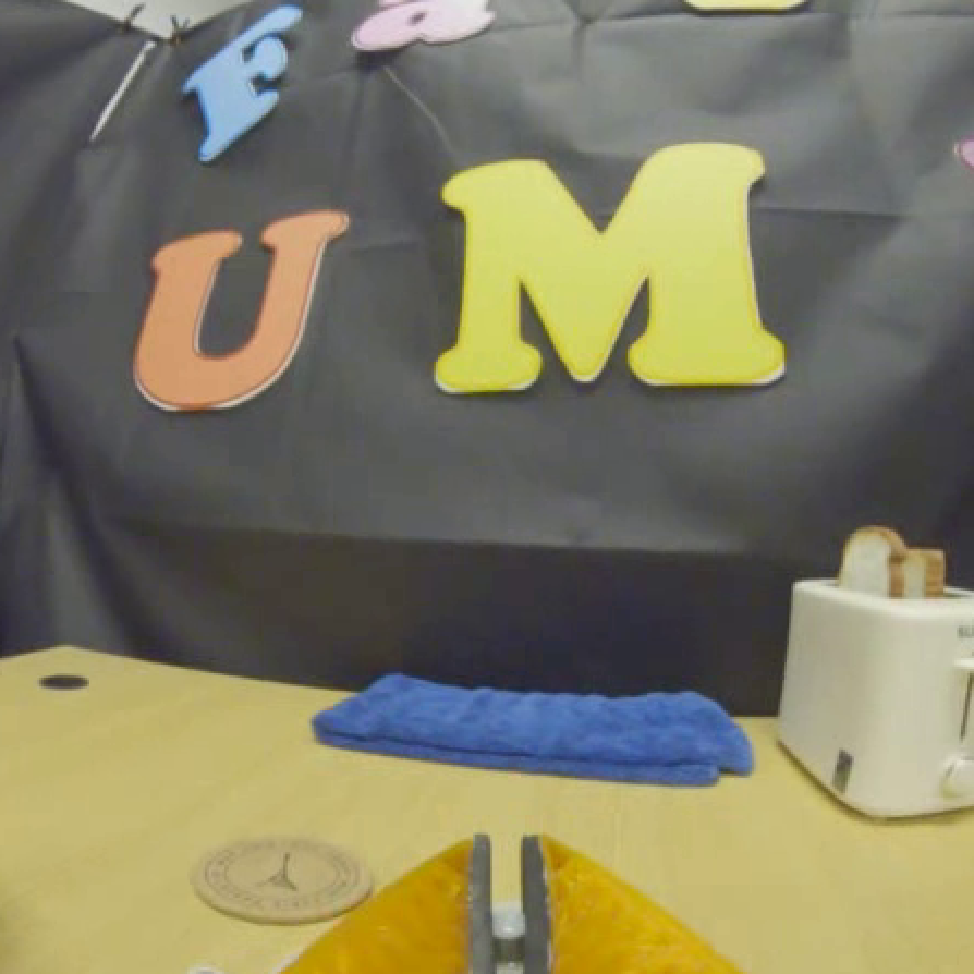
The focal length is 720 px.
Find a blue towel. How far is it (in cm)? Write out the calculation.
Location: (656, 739)
Opposite edges: (317, 715), (747, 743)
Size in the image = √((747 − 317)² + (743 − 715)²) = 431 px
Actual size ≈ 36.9 cm
Distance from the camera = focal length × actual size ÷ size in the image = 720 × 36.9 ÷ 431 = 61.6 cm
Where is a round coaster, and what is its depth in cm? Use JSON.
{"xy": [271, 881], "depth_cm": 33.2}
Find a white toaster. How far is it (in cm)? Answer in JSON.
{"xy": [901, 685], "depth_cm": 40.4}
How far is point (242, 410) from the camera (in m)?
0.834
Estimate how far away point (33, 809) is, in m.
0.377
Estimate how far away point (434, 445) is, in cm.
75.9
